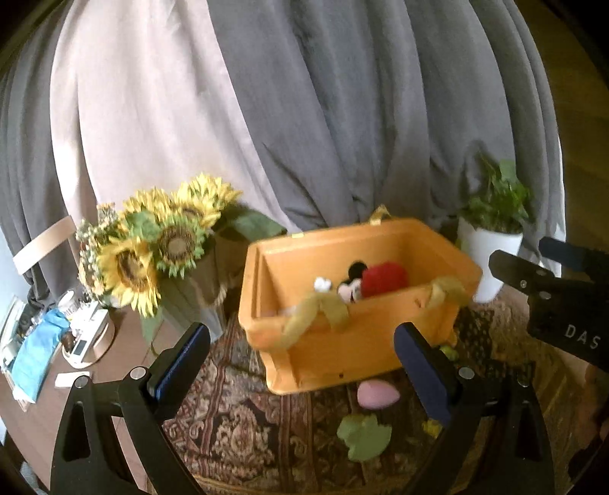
Ranking the spot at 126,319 and the spot at 139,305 by depth, the farther comes out as the spot at 126,319.
The depth of the spot at 391,238 is 38.4 cm.
A string stretched from the spot at 491,206 to the spot at 389,240 would measure 20.0 cm.
The spot at 391,238 lies at a distance from the spot at 404,264 of about 6.4 cm.
Straight-line distance, the spot at 139,305 to the spot at 251,213: 24.6 cm.
